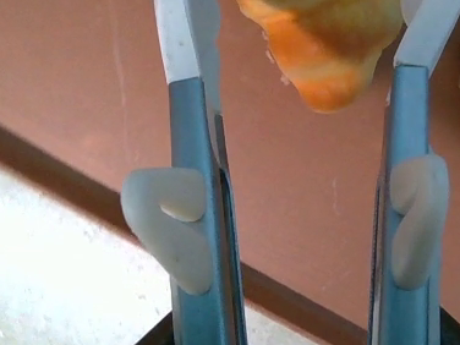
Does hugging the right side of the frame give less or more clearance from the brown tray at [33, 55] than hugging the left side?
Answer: more
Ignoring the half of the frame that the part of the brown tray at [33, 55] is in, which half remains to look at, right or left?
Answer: right
